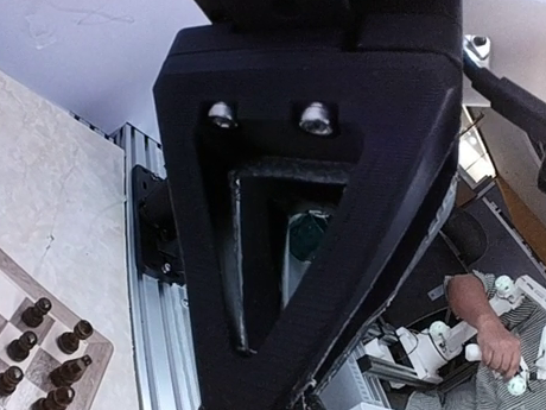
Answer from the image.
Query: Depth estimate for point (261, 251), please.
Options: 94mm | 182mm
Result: 94mm
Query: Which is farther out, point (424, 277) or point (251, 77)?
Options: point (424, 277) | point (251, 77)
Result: point (424, 277)
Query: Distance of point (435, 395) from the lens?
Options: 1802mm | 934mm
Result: 934mm
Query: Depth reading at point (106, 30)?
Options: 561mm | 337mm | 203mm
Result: 561mm
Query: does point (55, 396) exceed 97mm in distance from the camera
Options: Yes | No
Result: Yes
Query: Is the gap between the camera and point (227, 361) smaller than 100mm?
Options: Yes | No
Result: Yes
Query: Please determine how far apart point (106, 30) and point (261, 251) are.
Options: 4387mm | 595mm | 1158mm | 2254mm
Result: 595mm
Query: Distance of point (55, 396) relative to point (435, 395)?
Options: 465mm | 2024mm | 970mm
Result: 970mm
